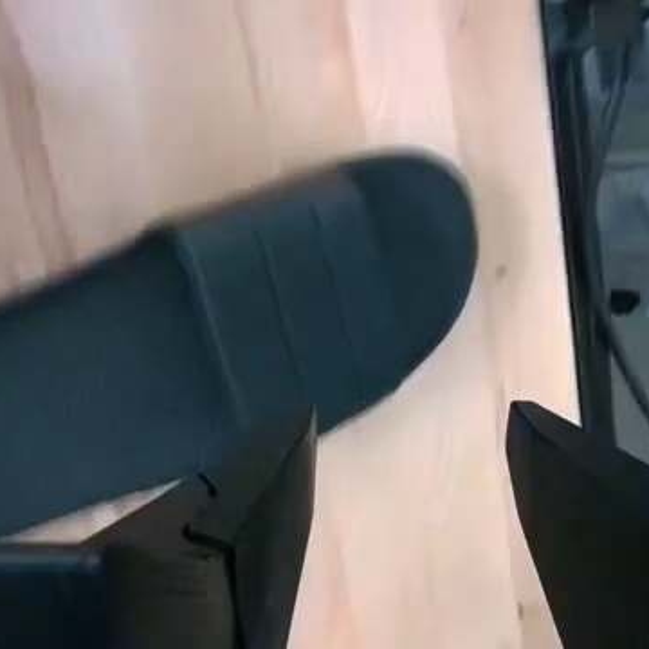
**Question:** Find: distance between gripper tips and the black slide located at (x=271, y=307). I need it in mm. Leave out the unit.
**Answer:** 92

